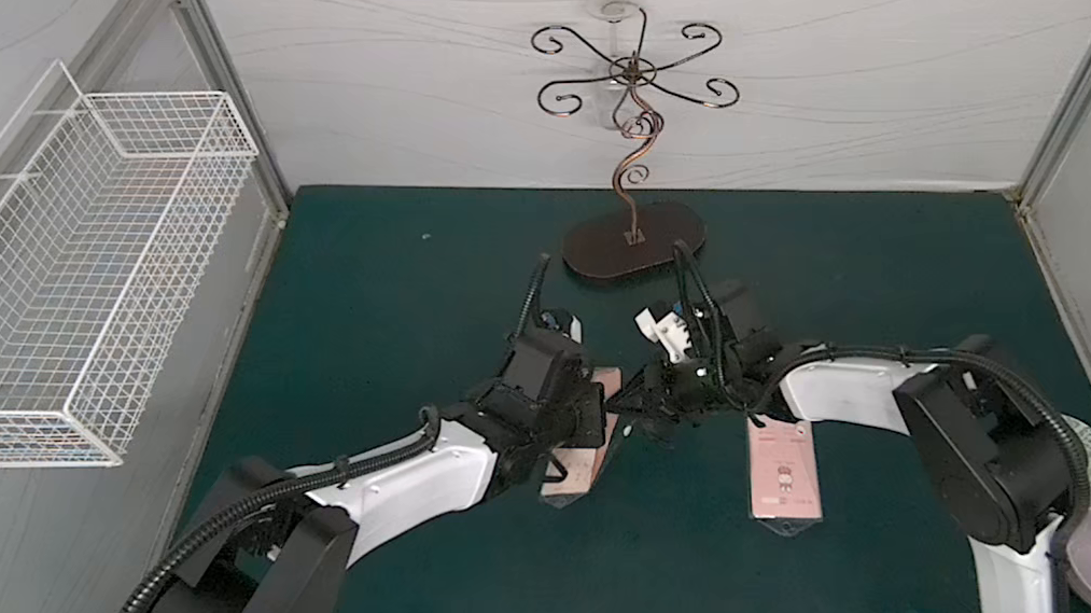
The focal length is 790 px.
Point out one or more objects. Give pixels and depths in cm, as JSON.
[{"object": "brown metal hook stand", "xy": [623, 245], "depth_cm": 115.9}]
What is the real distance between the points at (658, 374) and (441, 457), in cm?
32.3
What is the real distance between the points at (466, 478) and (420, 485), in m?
0.060
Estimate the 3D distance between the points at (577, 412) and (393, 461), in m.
0.287
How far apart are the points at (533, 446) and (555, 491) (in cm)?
22.8
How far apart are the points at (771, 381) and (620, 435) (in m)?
0.238
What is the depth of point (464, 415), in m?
0.675
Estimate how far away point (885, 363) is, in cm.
64.3
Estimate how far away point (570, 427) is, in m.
0.797
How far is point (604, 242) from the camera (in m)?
1.164
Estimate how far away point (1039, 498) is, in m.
0.546
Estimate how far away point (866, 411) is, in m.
0.644
